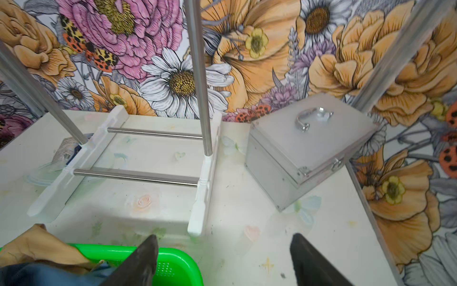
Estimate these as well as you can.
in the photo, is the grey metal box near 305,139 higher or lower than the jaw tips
Higher.
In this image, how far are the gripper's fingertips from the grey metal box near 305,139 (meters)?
Approx. 0.30 meters.
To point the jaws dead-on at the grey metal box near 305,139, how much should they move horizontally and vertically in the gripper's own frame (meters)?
Right: 0.17 meters / down: 0.04 meters.
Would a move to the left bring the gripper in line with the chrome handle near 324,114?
No.
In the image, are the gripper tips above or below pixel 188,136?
Below.
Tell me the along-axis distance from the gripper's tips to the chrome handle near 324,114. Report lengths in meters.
Approx. 0.31 meters.
